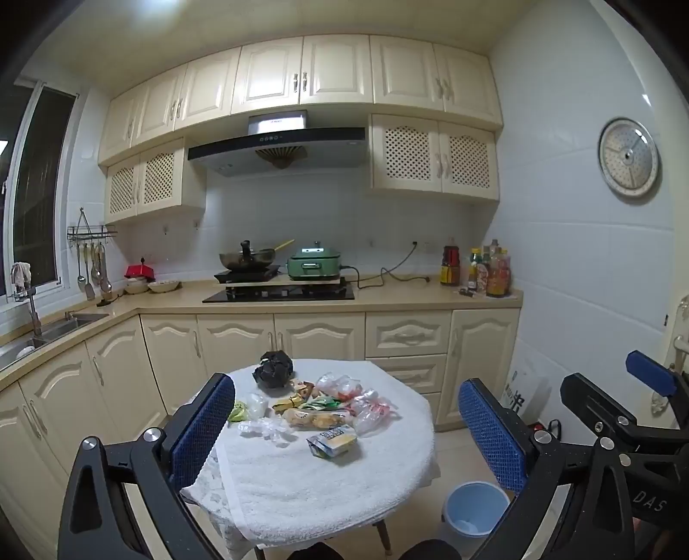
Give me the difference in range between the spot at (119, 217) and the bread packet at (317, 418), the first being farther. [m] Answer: Approx. 0.780 meters
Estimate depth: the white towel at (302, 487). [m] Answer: Approx. 0.398 meters
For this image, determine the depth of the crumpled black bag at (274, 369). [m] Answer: Approx. 0.739 meters
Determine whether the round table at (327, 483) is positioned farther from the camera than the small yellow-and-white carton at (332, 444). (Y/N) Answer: N
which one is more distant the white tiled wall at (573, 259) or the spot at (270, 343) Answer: The spot at (270, 343)
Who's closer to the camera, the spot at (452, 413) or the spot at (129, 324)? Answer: The spot at (129, 324)
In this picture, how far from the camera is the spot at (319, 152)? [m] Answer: Approx. 1.362 meters
